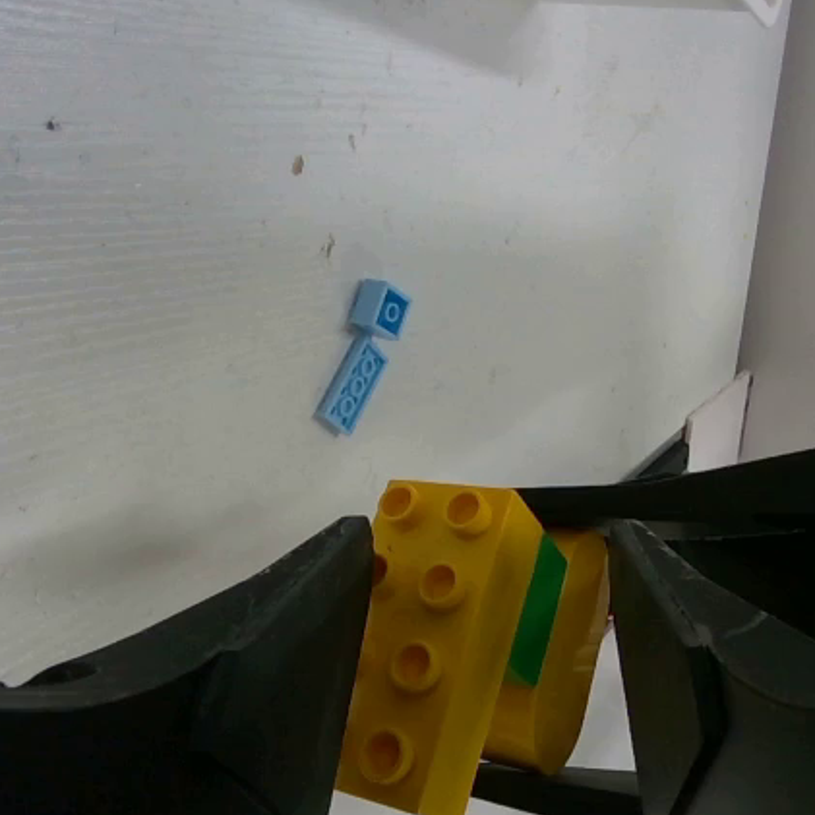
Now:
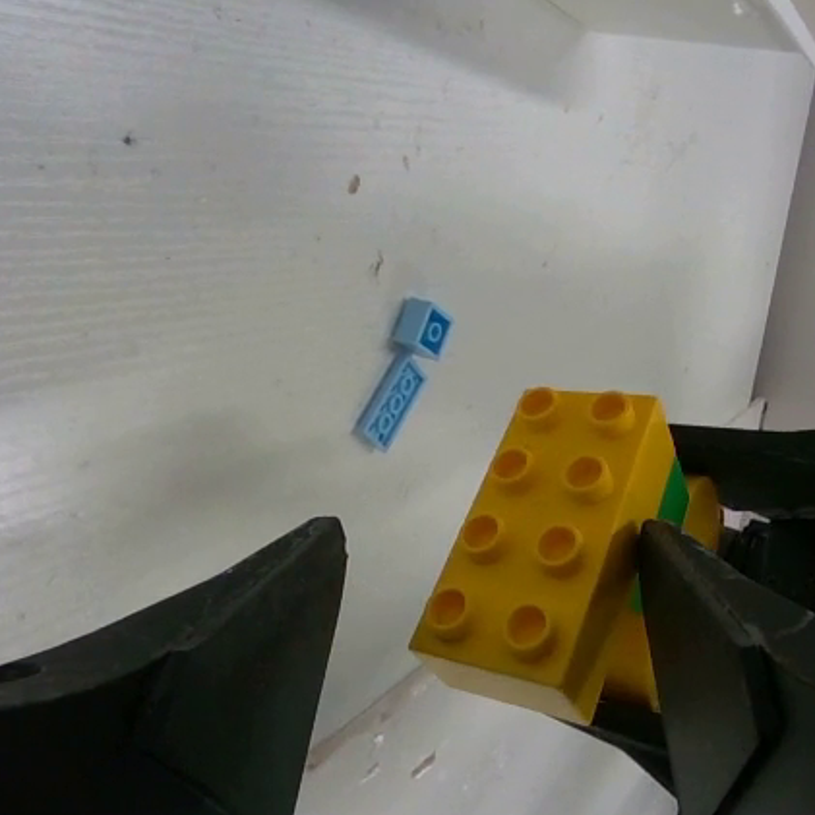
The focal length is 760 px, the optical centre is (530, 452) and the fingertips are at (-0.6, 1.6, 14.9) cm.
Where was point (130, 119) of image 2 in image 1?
[52, 104]
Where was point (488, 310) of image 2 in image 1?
[450, 288]
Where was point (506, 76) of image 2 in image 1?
[453, 50]
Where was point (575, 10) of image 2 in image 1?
out of view
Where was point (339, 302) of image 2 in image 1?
[290, 286]
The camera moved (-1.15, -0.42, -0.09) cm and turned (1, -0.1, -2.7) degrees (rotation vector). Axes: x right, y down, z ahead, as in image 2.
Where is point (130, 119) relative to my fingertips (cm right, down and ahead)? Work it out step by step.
Same point in image 1: (52, 104)
Lens distortion: small
Without the rotation = (52, 104) rotated by (-1, 0.1, 2.7) degrees = (74, 98)
Disparity in x = 74 - 130 = -56 px
Pixels from centre = 74 - 530 = -456 px
Depth = (focal length · move right - pixels from centre · move ahead) / disparity = (760 · (-1.15) - (-456) · (-0.09)) / (-56) = (-874 - 41.04) / (-56) = -915.04 / (-56) = 16.3 cm
Right of the camera ≈ -8.7 cm
Down from the camera ≈ -7.3 cm
Offset = (right, down, depth) - fingertips = (-8.7, -7.3, 16.3) - (-0.6, 1.6, 14.9) = (-8.1, -8.9, 1.4) cm
Between the fingers? no
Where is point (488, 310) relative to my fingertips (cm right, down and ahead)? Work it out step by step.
Same point in image 1: (450, 288)
Lens distortion: small
Without the rotation = (450, 288) rotated by (-1, 0.1, 2.7) degrees = (459, 298)
Disparity in x = 459 - 488 = -29 px
Pixels from centre = 459 - 530 = -71 px
Depth = (focal length · move right - pixels from centre · move ahead) / disparity = (760 · (-1.15) - (-71) · (-0.09)) / (-29) = (-874 - 6.39) / (-29) = -880.39 / (-29) = 30.4 cm
Right of the camera = (x - centre x) · depth / focal length = (488 - 530) · 30.4 / 760 = -1.7 cm
Down from the camera = (y - centre y) · depth / focal length = (310 - 452) · 30.4 / 760 = -5.7 cm
Offset = (right, down, depth) - fingertips = (-1.7, -5.7, 30.4) - (-0.6, 1.6, 14.9) = (-1.1, -7.3, 15.5) cm
Between the fingers? no
